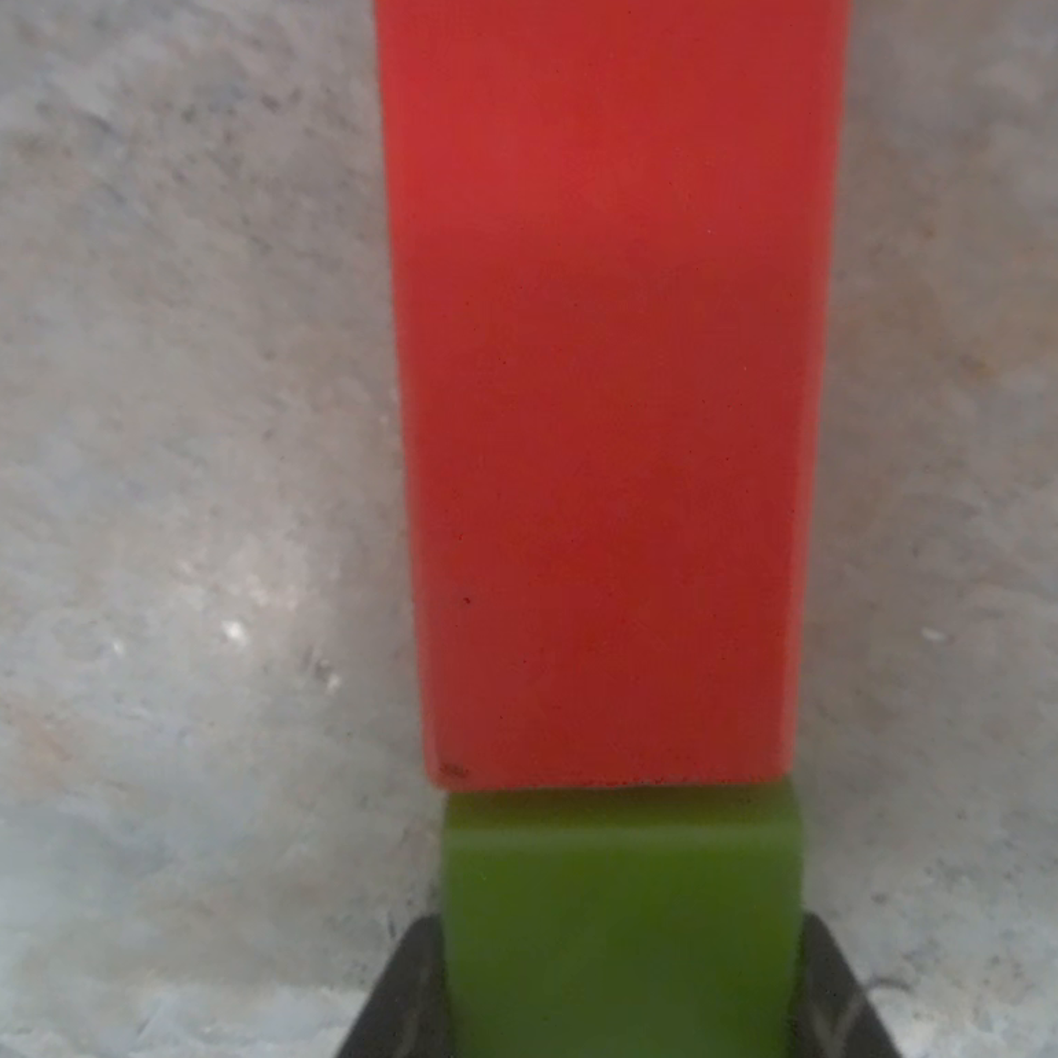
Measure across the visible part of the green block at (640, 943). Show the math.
Physical span ≈ 2.9 cm
Edges: (447, 950), (797, 938)
Apparent span = √((797 - 447)² + (950 - 938)²) = 350 px
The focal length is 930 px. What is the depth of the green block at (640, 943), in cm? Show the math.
Distance = focal length × physical span / apparent span = 930 × 2.9 / 350 = 7.7 cm
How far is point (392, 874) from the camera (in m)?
0.10
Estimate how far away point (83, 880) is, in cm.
9.6
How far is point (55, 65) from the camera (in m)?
0.07
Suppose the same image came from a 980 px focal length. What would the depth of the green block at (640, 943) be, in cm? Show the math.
Distance = focal length × physical span / apparent span = 980 × 2.9 / 350 = 8.1 cm
